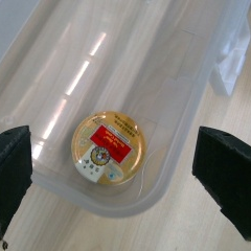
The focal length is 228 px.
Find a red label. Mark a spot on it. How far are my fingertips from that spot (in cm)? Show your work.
Where the fingertips would meet: pixel (112, 140), depth ≈ 11.4 cm
Red label: pixel (109, 146), depth ≈ 21.3 cm
Forward = object depth - fingertip depth = 21.3 - 11.4 = 9.9 cm
Right of the fingertips ≈ 0.5 cm
Down from the fingertips ≈ 1.2 cm
Total distance = √(forward² + right² + down²) = √(9.9² + 0.5² + 1.2²) = 10.0 cm
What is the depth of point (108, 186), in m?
0.229
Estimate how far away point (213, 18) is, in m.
0.278
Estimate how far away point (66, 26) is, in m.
0.281
